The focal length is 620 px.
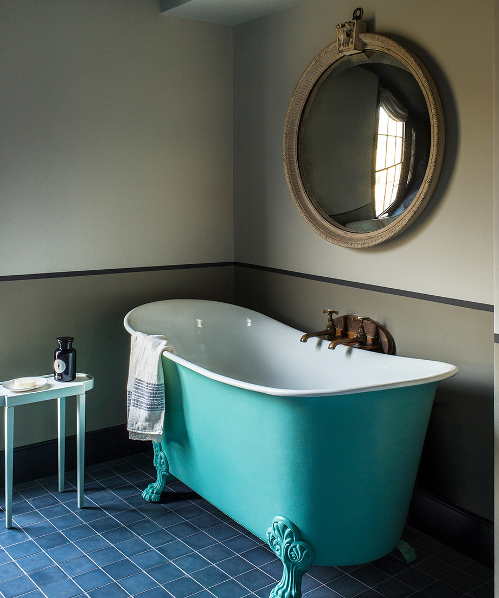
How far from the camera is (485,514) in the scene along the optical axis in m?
2.17

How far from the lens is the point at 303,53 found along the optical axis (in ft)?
9.18

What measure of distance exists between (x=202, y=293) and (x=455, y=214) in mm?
1496

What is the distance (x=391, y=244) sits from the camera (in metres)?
2.46

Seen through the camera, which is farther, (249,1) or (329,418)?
(249,1)

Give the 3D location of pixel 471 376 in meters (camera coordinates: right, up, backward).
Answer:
(0.78, -0.28, -2.18)

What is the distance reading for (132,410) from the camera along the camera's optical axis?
243cm

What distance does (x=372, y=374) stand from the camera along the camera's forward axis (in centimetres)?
231

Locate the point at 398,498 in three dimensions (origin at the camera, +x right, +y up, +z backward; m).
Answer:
(0.49, -0.65, -2.00)

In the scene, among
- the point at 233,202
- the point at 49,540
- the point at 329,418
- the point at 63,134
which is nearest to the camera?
the point at 329,418

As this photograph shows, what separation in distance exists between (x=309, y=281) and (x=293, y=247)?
197 millimetres

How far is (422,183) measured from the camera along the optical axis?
7.47 feet

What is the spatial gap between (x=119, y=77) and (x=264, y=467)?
6.39ft

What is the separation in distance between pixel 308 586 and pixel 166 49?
247 centimetres

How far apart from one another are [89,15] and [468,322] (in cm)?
210

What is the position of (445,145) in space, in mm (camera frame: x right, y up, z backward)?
(702, 550, -2216)

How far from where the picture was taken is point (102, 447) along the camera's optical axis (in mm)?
2977

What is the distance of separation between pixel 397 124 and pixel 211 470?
58.4 inches

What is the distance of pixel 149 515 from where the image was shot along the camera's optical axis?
2470 millimetres

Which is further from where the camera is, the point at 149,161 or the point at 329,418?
the point at 149,161

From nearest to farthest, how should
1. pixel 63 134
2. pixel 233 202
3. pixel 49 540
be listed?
pixel 49 540, pixel 63 134, pixel 233 202

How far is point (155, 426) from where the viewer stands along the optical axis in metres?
2.37
